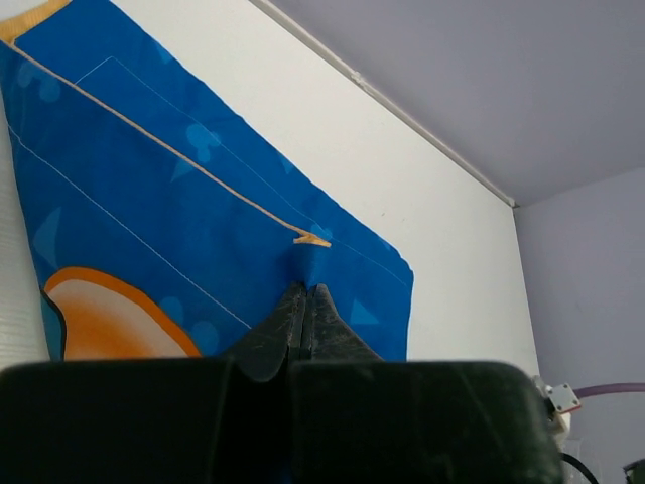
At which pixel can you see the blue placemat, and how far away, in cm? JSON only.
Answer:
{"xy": [151, 202], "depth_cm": 30.7}

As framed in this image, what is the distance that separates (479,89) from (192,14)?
0.433 m

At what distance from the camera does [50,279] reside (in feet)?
0.827

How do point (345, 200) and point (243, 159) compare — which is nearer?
point (243, 159)

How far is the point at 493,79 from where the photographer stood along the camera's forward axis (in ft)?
1.953

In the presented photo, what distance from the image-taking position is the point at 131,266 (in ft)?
0.915

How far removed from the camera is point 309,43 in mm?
529

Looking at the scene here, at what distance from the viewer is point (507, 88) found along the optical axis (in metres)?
0.608

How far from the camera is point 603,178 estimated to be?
80.8 cm

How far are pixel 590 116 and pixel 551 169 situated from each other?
0.510 feet

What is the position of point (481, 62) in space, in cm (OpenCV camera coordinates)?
(22.6, -27.0, 56.8)

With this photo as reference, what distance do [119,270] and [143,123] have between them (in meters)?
0.128

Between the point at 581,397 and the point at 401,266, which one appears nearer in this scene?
the point at 401,266

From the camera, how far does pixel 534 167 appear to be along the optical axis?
792 millimetres

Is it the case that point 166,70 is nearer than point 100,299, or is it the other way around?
point 100,299

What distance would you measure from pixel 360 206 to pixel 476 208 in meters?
0.344

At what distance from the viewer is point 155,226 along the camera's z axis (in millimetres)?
300

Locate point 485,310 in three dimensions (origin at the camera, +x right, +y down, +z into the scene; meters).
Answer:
(0.263, 0.103, 0.647)
